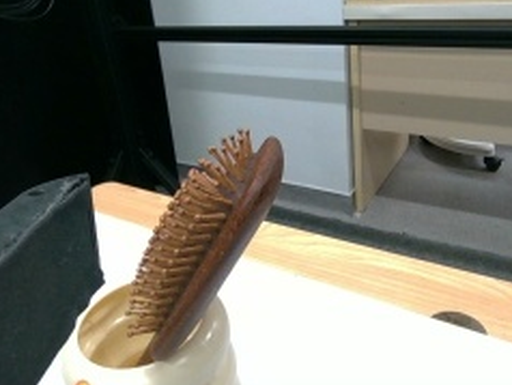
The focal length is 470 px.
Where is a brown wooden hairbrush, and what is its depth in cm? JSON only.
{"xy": [224, 198], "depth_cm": 20.9}
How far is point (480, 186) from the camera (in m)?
1.727
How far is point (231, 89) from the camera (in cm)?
166.8
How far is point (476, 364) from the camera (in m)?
0.344
